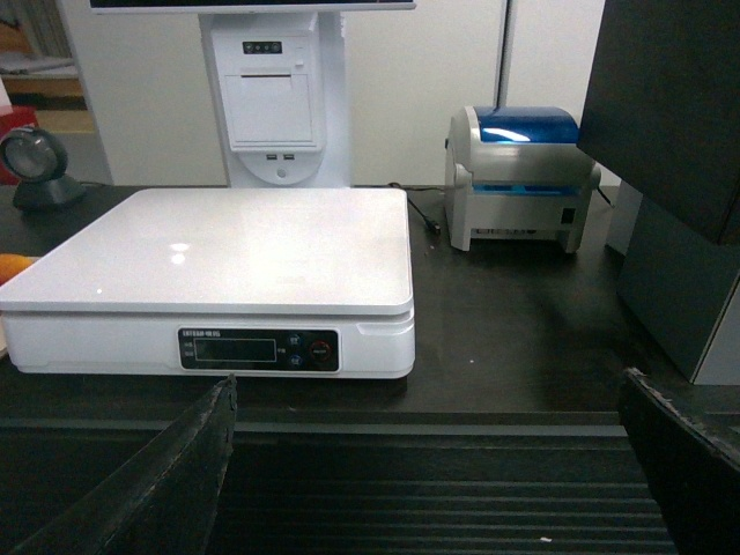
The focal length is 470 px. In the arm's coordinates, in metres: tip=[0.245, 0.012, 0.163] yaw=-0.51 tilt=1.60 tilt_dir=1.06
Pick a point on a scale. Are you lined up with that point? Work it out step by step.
Scale: at (199, 318)
Spot straight below the gripper: below the picture
Error right in the picture ≈ -0.156 m
Error up in the picture ≈ 0.238 m
Picture right, in the arm's axes = (cos(yaw), sin(yaw)) = (cos(-0.51), sin(-0.51)) = (0.873, -0.488)
Picture up, in the arm's axes = (-sin(yaw), cos(yaw)) = (0.488, 0.873)
Move = error right × picture right + error up × picture up = -0.156 × (0.873, -0.488) + 0.238 × (0.488, 0.873) = (-0.020, 0.284) m
Target = tip + move = (0.245, 0.012) + (-0.020, 0.284) = (0.225, 0.296) m
Distance to move = √((-0.020)² + 0.284²) = 0.285 m
Lined up (within 0.02 m)? 0.285 ≥ 0.02, so no
